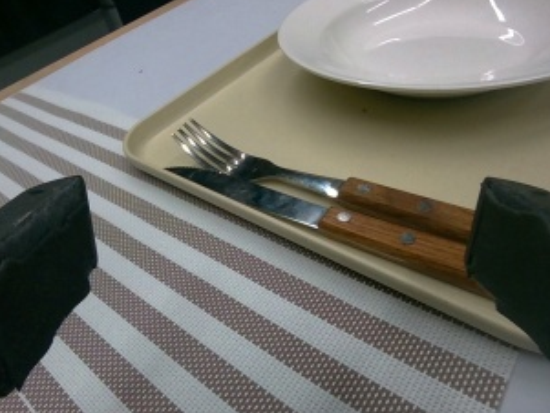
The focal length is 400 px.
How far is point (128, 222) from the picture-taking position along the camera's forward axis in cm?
20.7

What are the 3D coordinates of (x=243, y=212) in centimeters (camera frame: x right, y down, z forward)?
(-1.5, 0.3, 18.3)

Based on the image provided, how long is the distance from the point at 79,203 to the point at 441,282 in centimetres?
12.8

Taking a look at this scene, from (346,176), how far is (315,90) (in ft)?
0.32

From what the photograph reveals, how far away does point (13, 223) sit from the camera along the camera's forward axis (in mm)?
68

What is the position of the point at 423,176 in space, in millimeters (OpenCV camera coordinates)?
(71, -14, 195)

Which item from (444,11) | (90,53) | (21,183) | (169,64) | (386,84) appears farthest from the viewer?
(90,53)

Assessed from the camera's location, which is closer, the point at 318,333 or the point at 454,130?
the point at 318,333

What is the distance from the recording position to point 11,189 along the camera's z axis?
250 millimetres

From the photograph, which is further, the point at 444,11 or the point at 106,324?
the point at 444,11

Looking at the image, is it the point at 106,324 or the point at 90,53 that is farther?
the point at 90,53

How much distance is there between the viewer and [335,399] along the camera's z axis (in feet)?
0.42

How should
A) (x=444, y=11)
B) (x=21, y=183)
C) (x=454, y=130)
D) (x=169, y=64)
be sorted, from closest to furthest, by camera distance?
(x=454, y=130)
(x=21, y=183)
(x=444, y=11)
(x=169, y=64)

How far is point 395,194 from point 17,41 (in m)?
1.79

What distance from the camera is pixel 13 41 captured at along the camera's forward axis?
146.5 cm

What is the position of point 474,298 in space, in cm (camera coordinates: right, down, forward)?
(7.1, 3.3, 14.5)

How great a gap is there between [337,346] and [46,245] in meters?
0.10

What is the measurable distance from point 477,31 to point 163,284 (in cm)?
27.0

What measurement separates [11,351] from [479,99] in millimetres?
255

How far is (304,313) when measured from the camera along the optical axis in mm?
152

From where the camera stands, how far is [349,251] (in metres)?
0.17

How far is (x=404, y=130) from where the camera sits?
226mm

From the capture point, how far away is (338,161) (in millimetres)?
213
